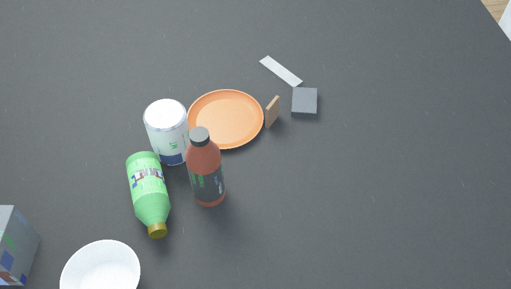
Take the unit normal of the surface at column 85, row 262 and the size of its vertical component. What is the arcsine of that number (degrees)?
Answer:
24°.
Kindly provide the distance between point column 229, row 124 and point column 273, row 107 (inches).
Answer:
3.8 inches.
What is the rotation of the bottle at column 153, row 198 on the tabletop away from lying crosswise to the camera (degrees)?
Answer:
72°.
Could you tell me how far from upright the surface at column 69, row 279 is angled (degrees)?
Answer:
23°.
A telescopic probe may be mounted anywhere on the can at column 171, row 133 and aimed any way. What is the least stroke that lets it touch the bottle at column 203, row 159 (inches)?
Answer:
2.1 inches.
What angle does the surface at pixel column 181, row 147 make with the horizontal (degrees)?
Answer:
90°.
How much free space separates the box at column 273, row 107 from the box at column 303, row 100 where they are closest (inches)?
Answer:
1.0 inches.
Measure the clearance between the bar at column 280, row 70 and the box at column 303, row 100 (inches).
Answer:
0.3 inches.
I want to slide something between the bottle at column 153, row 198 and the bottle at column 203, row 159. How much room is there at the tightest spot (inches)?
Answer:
1.7 inches.
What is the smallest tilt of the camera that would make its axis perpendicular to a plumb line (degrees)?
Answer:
54°.
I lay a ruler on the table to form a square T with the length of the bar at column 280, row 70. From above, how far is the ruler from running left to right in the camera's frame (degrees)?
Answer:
41°.
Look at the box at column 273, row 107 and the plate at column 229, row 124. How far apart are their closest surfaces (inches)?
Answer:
0.2 inches.
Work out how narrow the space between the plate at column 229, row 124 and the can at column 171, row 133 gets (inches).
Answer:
0.2 inches.
